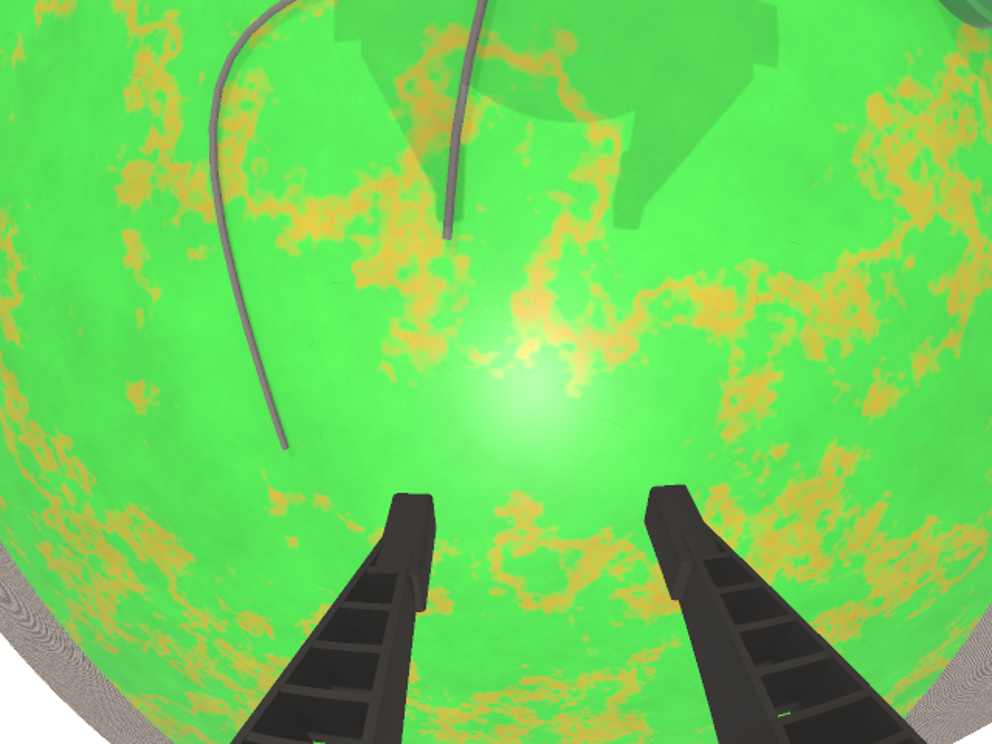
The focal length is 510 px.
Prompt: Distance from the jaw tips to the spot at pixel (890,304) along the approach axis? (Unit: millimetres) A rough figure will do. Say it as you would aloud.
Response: ninety-one millimetres

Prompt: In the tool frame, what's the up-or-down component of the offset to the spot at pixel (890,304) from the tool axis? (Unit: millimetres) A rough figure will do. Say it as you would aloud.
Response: up: thirty millimetres

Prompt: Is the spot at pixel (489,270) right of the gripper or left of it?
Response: left

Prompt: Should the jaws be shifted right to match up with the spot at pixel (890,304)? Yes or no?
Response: yes

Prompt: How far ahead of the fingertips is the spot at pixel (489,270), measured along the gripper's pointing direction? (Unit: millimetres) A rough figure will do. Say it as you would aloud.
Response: one hundred four millimetres

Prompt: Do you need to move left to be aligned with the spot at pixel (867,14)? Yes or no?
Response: no

